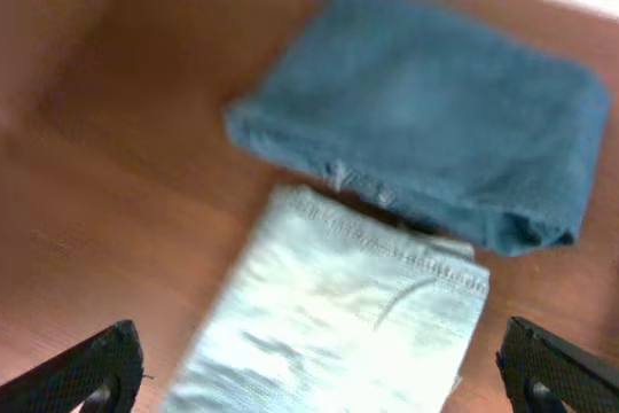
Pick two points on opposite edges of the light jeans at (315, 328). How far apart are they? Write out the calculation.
True span ≈ 20.0 cm
Edges: (222, 295), (456, 380)
Apparent span = √((456 − 222)² + (380 − 295)²) = 249 px
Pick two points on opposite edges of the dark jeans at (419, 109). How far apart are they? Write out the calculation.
True span ≈ 32.5 cm
Edges: (283, 55), (592, 179)
Apparent span = √((592 − 283)² + (179 − 55)²) = 333 px
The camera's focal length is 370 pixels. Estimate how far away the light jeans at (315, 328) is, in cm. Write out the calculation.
Distance = focal length × true span ÷ apparent span = 370 × 20.0 ÷ 249 = 29.7 cm
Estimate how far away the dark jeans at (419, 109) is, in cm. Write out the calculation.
Distance = focal length × true span ÷ apparent span = 370 × 32.5 ÷ 333 = 36.1 cm
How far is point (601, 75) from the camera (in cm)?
43.9
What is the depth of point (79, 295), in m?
0.354
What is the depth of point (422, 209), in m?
0.338
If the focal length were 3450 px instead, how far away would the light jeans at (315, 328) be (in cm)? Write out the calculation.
Distance = focal length × true span ÷ apparent span = 3450 × 20.0 ÷ 249 = 277.1 cm
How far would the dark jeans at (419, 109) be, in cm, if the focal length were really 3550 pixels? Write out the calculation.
Distance = focal length × true span ÷ apparent span = 3550 × 32.5 ÷ 333 = 346.5 cm
